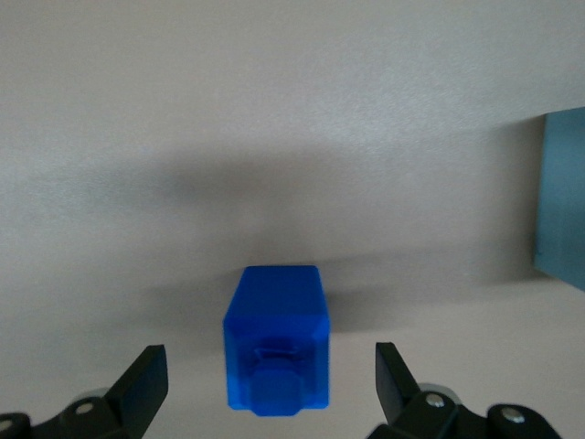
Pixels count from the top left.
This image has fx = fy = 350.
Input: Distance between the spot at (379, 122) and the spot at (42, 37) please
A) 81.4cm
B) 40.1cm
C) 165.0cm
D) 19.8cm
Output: D) 19.8cm
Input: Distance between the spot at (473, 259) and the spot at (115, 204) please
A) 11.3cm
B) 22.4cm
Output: B) 22.4cm
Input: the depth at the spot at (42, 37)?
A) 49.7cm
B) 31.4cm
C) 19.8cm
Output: C) 19.8cm
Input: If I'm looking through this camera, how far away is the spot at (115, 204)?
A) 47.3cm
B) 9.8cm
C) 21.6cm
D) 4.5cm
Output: C) 21.6cm
